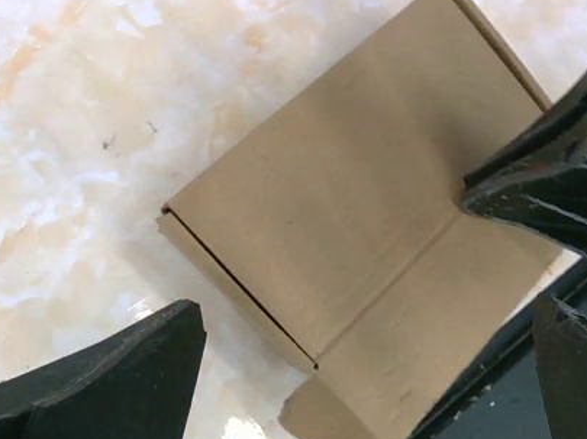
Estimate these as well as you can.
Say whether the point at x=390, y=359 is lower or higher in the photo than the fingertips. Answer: Lower.
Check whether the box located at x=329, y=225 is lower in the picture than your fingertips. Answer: No.
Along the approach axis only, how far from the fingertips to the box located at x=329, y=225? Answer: 82 millimetres.
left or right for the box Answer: Left.
